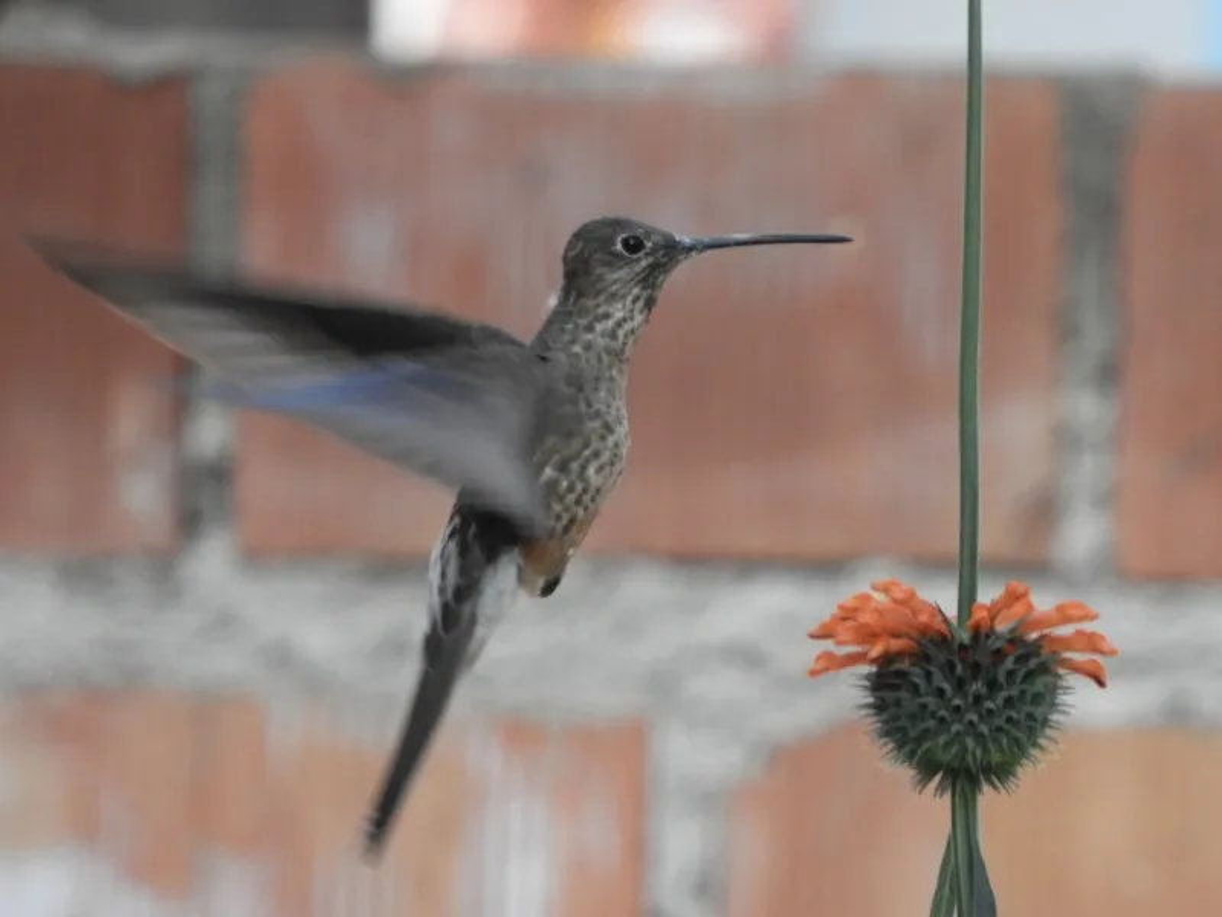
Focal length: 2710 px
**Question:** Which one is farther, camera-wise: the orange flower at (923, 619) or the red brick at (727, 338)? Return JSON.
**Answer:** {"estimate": "red brick"}

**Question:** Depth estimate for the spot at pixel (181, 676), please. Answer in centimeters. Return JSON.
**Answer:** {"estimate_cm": 91.3}

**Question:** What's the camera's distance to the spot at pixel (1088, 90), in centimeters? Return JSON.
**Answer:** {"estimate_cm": 91.3}

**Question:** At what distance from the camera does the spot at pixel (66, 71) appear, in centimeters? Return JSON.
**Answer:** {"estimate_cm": 91.4}

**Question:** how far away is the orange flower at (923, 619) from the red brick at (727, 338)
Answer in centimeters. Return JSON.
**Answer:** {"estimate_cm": 37.1}

